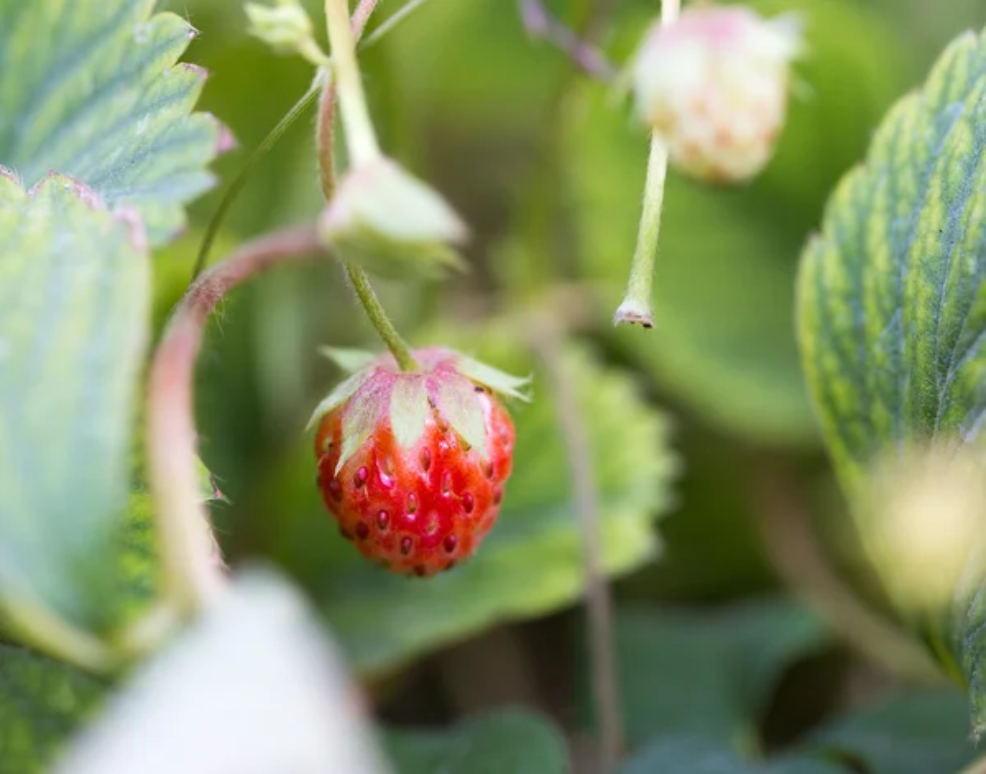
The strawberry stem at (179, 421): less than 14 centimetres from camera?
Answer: Yes.
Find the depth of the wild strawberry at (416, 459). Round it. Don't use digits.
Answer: Thirteen centimetres.
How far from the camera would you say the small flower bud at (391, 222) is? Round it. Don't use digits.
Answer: Ten centimetres.
